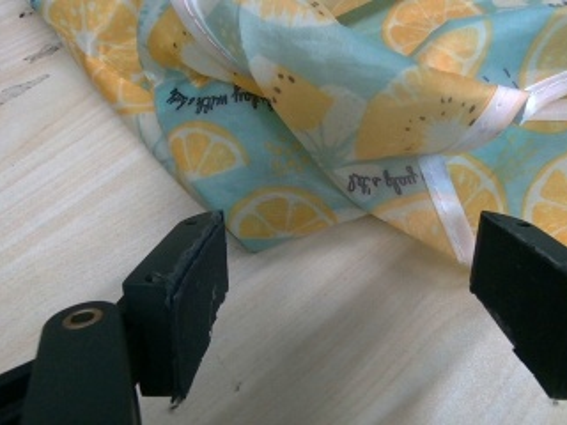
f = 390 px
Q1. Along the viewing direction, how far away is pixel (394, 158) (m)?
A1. The camera is 0.116 m from pixel (394, 158).

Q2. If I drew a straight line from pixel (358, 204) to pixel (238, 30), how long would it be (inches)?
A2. Around 2.4 in.

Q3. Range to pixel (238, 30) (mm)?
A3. Maybe 104 mm.

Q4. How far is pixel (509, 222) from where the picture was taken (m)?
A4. Roughly 0.085 m from the viewpoint.

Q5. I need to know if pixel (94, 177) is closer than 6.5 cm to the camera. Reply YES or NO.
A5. NO.

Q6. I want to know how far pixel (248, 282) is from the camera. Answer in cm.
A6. 13.6 cm.

